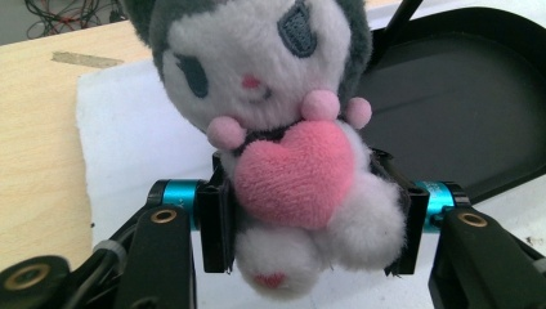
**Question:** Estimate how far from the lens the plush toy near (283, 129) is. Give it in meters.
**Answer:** The range from the camera to the plush toy near (283, 129) is 0.087 m.

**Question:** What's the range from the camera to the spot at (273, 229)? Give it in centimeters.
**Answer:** The camera is separated from the spot at (273, 229) by 8.1 cm.

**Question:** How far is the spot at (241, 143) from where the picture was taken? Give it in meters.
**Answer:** From where the picture was taken, the spot at (241, 143) is about 0.088 m away.

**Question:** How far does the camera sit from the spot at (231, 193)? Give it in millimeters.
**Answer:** From where the picture was taken, the spot at (231, 193) is about 86 mm away.

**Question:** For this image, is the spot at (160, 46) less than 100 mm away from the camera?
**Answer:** yep

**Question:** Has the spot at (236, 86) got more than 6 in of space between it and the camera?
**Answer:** nope

